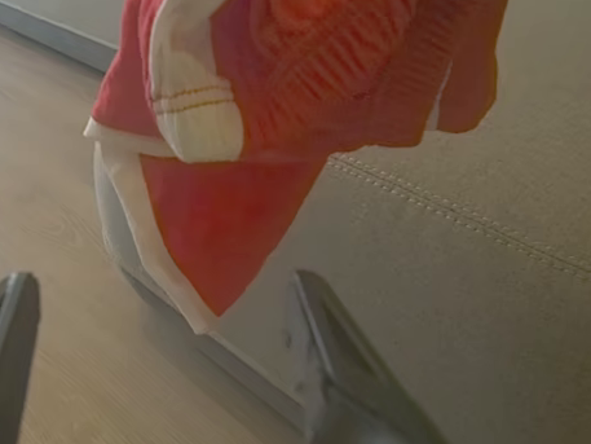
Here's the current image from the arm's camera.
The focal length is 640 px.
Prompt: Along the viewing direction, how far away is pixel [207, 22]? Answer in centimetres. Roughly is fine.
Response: I'd estimate 15 cm.

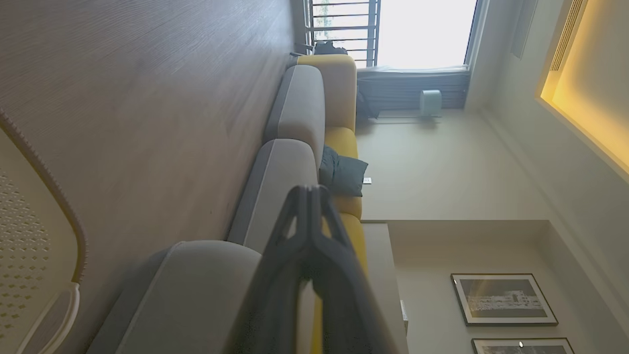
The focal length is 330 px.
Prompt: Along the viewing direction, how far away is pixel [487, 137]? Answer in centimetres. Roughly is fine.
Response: I'd estimate 324 cm.

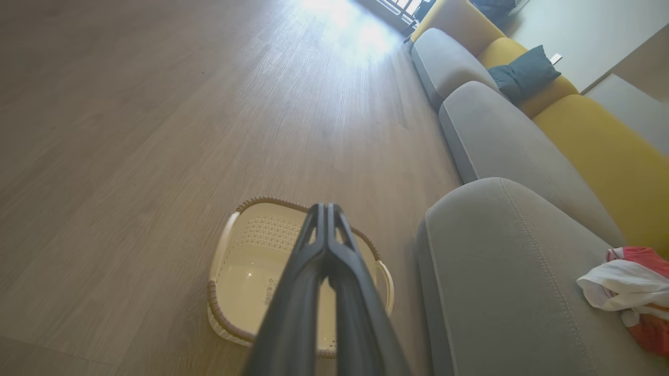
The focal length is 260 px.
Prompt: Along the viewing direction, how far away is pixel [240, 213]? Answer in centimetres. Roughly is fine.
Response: I'd estimate 43 cm.

